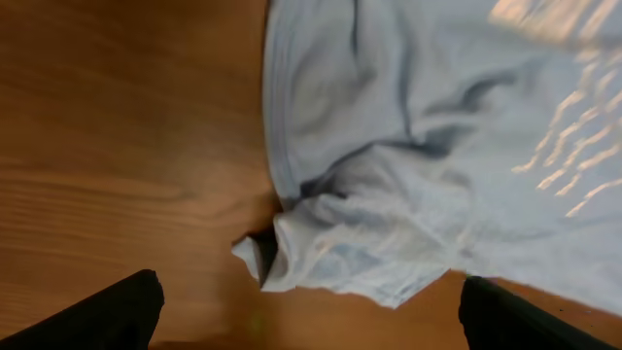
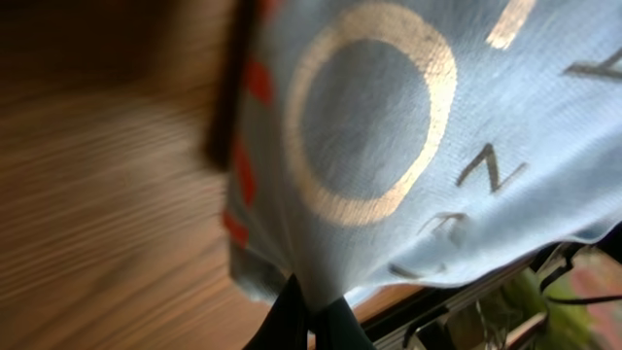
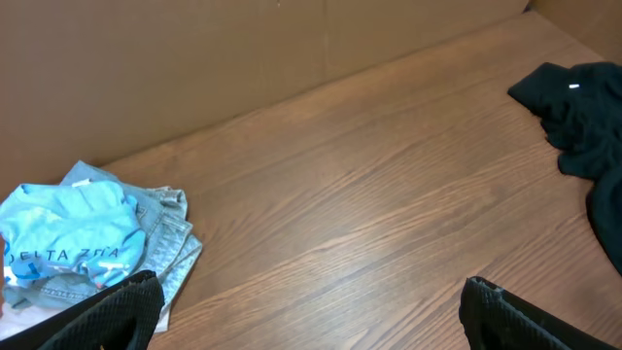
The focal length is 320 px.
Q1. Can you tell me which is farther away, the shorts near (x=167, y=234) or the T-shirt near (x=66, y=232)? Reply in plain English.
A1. The shorts is more distant.

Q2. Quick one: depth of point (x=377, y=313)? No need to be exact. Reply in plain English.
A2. Point (x=377, y=313) sits about 53 centimeters away.

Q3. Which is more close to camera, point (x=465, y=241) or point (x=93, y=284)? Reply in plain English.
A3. The closer one is point (x=93, y=284).

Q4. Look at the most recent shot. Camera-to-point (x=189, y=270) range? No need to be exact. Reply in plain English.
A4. Close to 58 centimeters.

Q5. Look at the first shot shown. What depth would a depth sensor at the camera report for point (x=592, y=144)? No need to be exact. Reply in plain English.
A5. The depth is 24 centimeters.

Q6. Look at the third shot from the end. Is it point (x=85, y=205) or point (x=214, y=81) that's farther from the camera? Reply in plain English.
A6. Point (x=85, y=205) lies farther out.

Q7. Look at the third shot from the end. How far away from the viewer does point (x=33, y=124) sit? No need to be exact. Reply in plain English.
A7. 18 centimeters or so.

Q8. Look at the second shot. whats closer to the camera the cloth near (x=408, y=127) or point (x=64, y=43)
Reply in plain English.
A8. Looks like point (x=64, y=43).

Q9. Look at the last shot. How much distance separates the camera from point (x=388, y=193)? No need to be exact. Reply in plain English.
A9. 65 centimeters or so.

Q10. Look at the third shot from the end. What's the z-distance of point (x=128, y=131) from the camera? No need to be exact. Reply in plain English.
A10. 19 centimeters or so.

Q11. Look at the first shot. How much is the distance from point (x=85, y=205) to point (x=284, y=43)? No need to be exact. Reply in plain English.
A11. My estimate is 17 centimeters.

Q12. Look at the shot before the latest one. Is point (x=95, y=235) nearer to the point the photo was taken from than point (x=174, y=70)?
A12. No.

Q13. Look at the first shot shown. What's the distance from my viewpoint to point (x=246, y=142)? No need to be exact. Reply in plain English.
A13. I'd estimate 21 centimeters.

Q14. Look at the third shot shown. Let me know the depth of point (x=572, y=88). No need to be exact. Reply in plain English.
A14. 75 centimeters or so.

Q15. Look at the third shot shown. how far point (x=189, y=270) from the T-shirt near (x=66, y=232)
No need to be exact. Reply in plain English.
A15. Somewhere around 20 centimeters.

